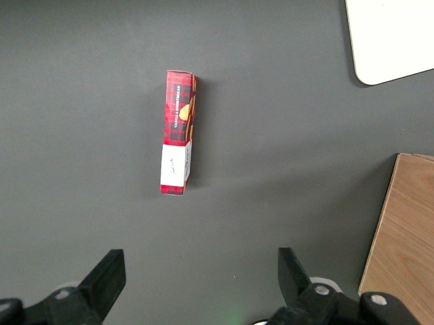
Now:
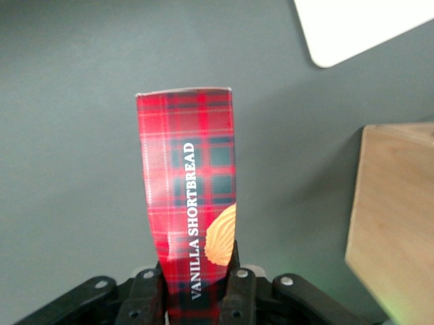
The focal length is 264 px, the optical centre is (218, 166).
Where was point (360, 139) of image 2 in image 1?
[393, 164]
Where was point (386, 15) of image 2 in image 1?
out of view
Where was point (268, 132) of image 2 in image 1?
[298, 141]
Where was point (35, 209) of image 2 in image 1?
[55, 176]
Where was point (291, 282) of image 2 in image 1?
on the gripper
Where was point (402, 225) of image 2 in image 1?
[430, 261]
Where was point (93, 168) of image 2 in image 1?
[119, 146]
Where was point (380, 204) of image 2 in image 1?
[405, 236]
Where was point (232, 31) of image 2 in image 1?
[281, 35]
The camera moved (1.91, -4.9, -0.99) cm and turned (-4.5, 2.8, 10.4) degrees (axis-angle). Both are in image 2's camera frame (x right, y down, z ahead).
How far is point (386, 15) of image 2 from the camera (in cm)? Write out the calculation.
Same point in image 1: out of view, so can't triangulate
Depth by eye ~ 49.8 cm
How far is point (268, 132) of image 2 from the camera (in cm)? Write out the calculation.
Same point in image 1: (298, 141)
Lens distortion: small
Without the rotation = (298, 141) rotated by (4.5, -2.8, -10.4) degrees = (277, 108)
Shift in y = 108 - 132 = -24 px
Pixels from centre = 108 - 166 = -58 px
Depth = (focal length * move down - pixels from centre * move ahead) / shift = (264 * (-4.9) - (-58) * (-0.99)) / (-24) = (-1293.6 - 57.42) / (-24) = -1351.02 / (-24) = 56.3 cm
